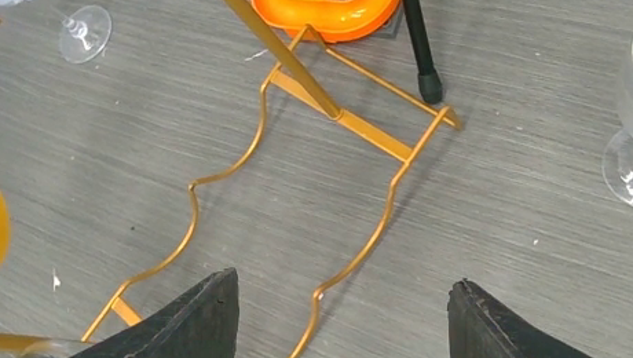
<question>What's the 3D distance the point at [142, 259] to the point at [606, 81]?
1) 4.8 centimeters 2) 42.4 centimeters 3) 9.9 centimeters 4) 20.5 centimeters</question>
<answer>2)</answer>
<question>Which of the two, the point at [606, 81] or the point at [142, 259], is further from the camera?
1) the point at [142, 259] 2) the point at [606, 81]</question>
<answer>1)</answer>
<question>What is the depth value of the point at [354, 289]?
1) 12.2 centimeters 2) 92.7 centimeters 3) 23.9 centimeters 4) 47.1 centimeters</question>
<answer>4)</answer>
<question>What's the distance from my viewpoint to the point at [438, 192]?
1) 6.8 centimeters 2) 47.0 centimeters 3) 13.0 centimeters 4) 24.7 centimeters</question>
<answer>2)</answer>
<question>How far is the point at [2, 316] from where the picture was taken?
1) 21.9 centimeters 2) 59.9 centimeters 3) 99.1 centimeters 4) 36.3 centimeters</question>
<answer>2)</answer>
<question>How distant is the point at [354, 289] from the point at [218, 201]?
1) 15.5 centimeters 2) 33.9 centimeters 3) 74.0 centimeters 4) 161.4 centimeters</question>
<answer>1)</answer>
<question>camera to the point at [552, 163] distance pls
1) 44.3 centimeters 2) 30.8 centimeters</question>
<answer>1)</answer>
